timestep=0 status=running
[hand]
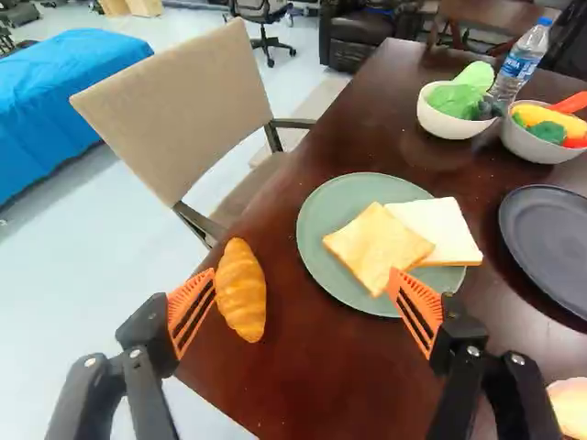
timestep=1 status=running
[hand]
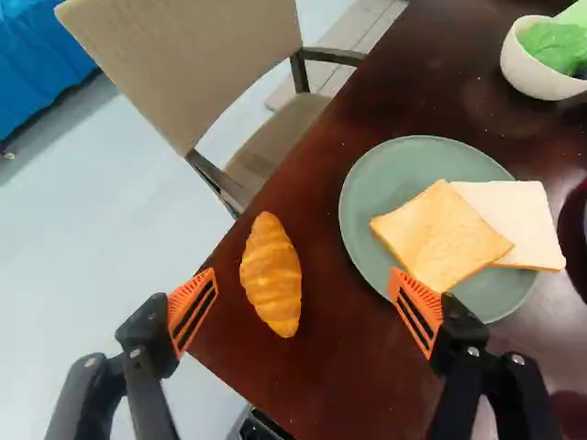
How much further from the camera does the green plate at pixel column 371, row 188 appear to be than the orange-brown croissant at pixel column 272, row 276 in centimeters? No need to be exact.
8 centimetres
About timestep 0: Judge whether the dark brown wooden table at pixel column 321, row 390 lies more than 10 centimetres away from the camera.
Yes
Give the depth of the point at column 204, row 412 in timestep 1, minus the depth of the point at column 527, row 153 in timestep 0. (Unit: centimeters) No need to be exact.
38 centimetres
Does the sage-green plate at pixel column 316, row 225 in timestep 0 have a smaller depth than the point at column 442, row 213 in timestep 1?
No
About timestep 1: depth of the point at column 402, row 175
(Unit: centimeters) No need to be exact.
31 centimetres
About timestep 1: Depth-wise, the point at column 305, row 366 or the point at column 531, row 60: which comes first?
The point at column 305, row 366
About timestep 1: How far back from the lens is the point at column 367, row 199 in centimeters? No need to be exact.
30 centimetres
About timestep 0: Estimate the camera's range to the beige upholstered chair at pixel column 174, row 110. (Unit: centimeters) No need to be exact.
54 centimetres
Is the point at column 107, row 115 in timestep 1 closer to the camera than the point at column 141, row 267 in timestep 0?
No
